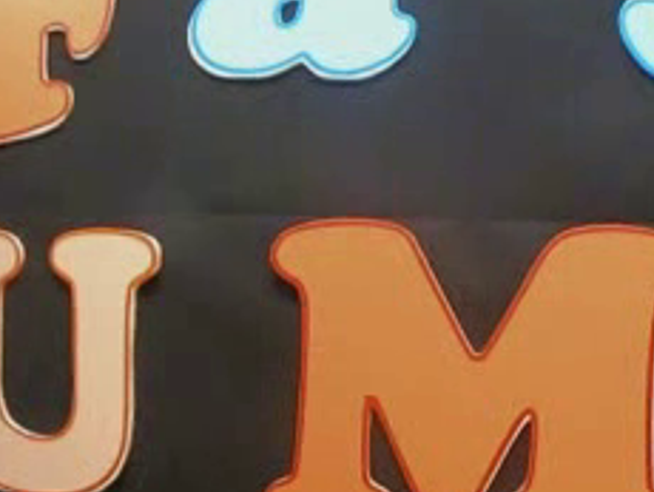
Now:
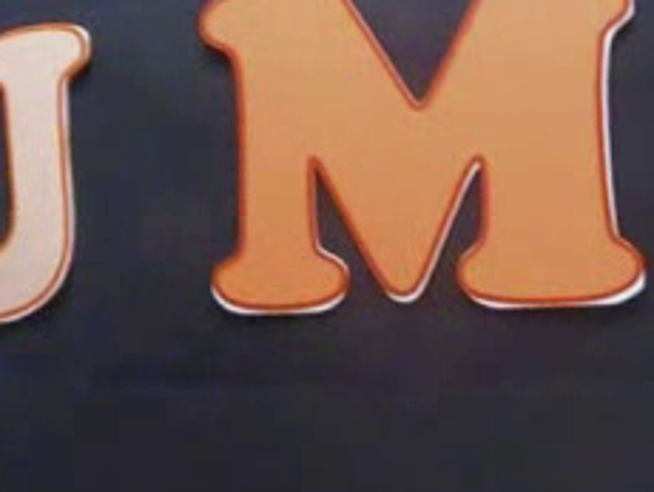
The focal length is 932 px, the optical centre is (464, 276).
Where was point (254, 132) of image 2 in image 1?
[316, 365]
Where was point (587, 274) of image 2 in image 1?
out of view
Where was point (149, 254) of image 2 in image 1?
[204, 462]
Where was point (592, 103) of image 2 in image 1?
[644, 366]
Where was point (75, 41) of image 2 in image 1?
[146, 250]
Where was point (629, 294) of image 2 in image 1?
out of view
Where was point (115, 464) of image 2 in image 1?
out of view
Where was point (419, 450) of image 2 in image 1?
out of view
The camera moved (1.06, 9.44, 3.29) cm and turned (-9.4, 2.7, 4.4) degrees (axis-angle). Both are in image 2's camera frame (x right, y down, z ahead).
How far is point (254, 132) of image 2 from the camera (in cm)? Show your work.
In image 1: (316, 365)
Lens distortion: too large to triangulate
Depth ~ 72.8 cm
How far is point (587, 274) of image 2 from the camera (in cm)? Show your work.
In image 1: out of view, so can't triangulate
Depth ~ 72.2 cm
